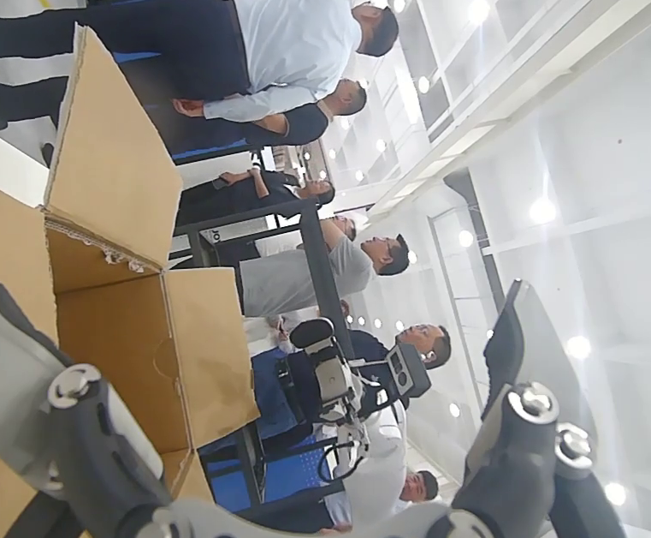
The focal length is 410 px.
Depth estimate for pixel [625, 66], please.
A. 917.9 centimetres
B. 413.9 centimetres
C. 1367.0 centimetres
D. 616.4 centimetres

B.

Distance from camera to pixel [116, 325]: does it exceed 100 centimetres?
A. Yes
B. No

B.

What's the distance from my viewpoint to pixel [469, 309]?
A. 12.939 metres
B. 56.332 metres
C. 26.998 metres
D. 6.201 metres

D.

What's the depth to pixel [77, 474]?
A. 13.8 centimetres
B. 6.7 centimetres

B.

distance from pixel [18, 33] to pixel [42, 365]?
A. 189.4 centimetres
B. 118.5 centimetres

A.

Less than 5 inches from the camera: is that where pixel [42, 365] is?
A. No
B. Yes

B.

